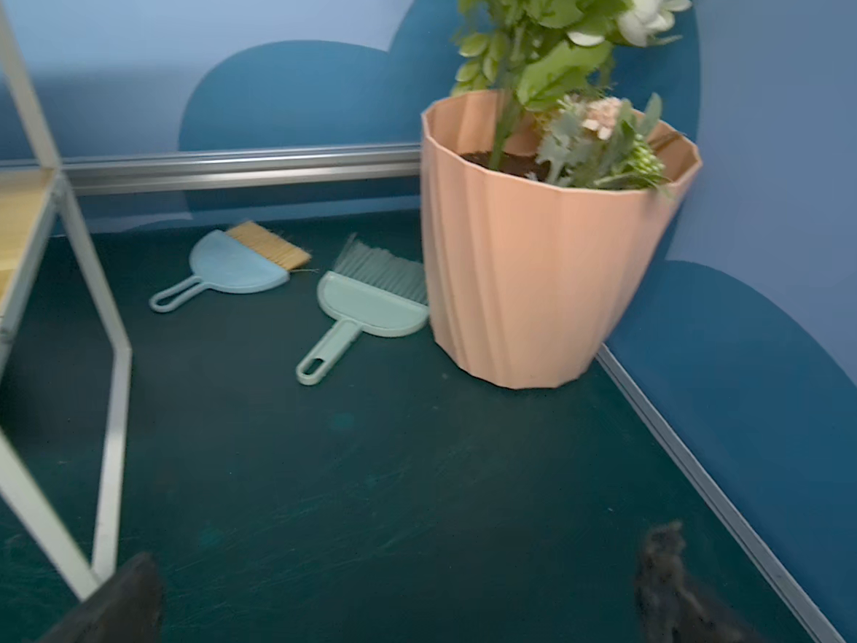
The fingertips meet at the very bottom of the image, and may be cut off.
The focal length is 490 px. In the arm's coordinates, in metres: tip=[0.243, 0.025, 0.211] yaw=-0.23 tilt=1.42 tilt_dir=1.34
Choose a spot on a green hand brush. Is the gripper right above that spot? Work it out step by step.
Green hand brush: pixel (372, 291)
Going straight down, the gripper lands: below the image
Error right in the image ≈ -0.013 m
Error up in the image ≈ 0.368 m
Image right, in the arm's axes = (cos(yaw), sin(yaw)) = (cos(-0.23), sin(-0.23)) = (0.974, -0.228)
Image up, in the arm's axes = (-sin(yaw), cos(yaw)) = (0.228, 0.974)
Move = error right × image right + error up × image up = -0.013 × (0.974, -0.228) + 0.368 × (0.228, 0.974) = (0.071, 0.361) m
New position = tip + move = (0.243, 0.025) + (0.071, 0.361) = (0.314, 0.386) m
Distance to move = √(0.071² + 0.361²) = 0.368 m
Lined up (within 0.02 m)? 0.368 ≥ 0.02, so no
